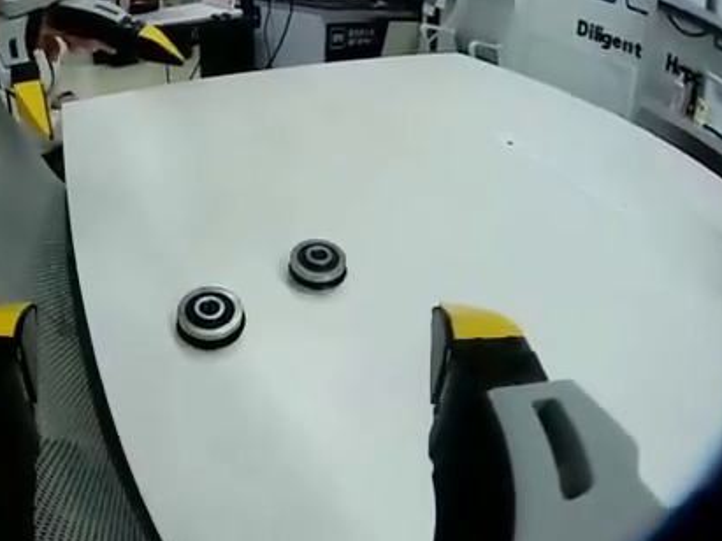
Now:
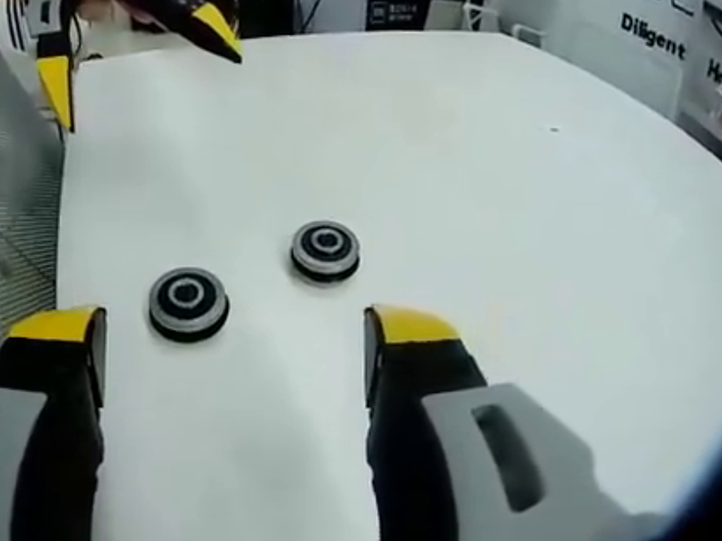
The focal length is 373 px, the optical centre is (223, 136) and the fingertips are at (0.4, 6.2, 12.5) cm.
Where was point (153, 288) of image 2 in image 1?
[180, 305]
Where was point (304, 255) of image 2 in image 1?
[301, 268]
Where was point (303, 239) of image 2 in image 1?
[298, 255]
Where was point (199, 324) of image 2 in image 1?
[222, 333]
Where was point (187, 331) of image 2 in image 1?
[212, 339]
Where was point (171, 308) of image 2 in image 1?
[197, 320]
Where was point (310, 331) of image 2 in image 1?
[311, 334]
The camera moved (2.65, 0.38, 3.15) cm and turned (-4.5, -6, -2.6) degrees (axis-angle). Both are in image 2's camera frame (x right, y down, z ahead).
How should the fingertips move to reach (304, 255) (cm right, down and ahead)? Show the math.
Same point in image 1: (301, 268)
Lens distortion: small
With the camera's turn undone = (301, 268) rotated by (4.5, 6, 2.6) degrees = (335, 243)
Shift in x = 335 - 304 = 31 px
Pixels from centre = 335 - 223 = 112 px
Depth = (focal length · move right - pixels from centre · move ahead) / shift = (373 · 2.65 - 112 · 3.15) / 31 = (988.45 - 352.8) / 31 = 635.65 / 31 = 20.5 cm
Right of the camera ≈ 4.7 cm
Down from the camera ≈ 6.9 cm
From the fingertips = (right, down, depth) - fingertips = (4.7, 6.9, 20.5) - (0.4, 6.2, 12.5) = (4.3, 0.7, 8.0) cm
Would the fingertips close on that exact spot? no
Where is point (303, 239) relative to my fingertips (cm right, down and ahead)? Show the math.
Same point in image 1: (298, 255)
Lens distortion: small
With the camera's turn undone = (298, 255) rotated by (4.5, 6, 2.6) degrees = (333, 230)
Shift in x = 333 - 303 = 30 px
Pixels from centre = 333 - 223 = 110 px
Depth = (focal length · move right - pixels from centre · move ahead) / shift = (373 · 2.65 - 110 · 3.15) / 30 = (988.45 - 346.5) / 30 = 641.95 / 30 = 21.4 cm
Right of the camera ≈ 4.7 cm
Down from the camera ≈ 6.2 cm
From the fingertips = (right, down, depth) - fingertips = (4.7, 6.2, 21.4) - (0.4, 6.2, 12.5) = (4.3, 0.0, 8.9) cm
Would the fingertips close on that exact spot? no
